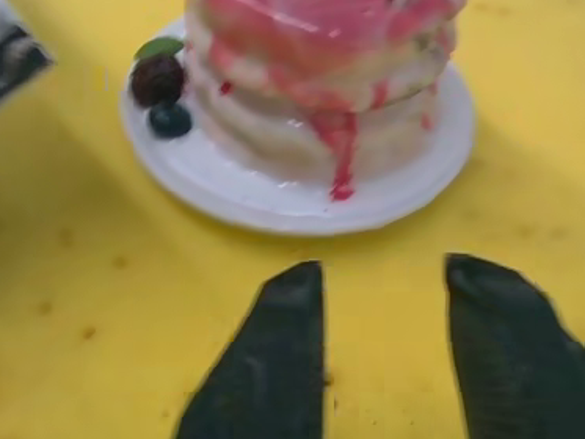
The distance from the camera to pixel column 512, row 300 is 8.0 cm.
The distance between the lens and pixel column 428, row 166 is 20.3 cm.
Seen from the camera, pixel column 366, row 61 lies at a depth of 16.1 cm.
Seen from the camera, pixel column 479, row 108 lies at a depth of 23.9 cm.
